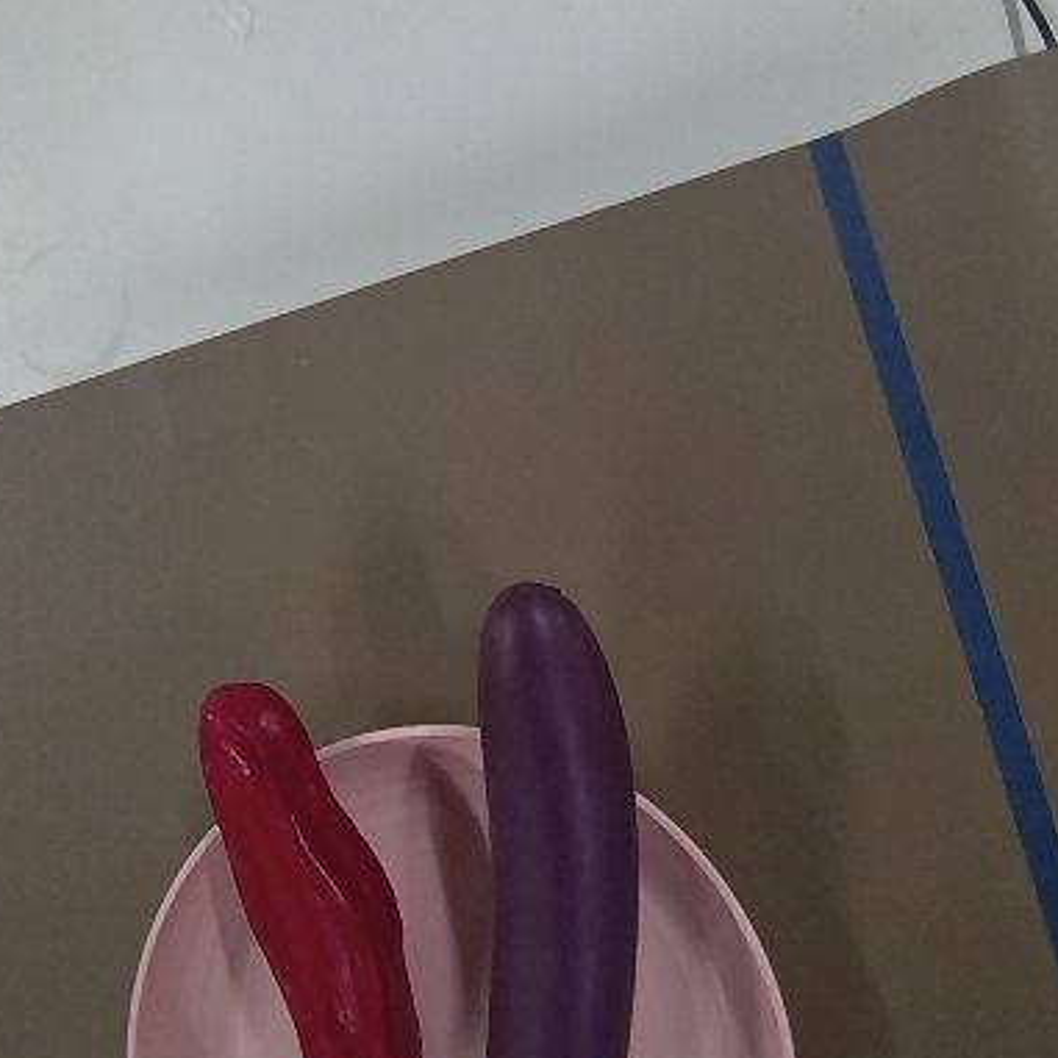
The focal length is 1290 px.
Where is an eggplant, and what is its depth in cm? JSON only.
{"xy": [551, 709], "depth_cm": 33.1}
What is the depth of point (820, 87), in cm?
49.0
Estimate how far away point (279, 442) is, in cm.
43.4
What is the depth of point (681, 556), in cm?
39.8
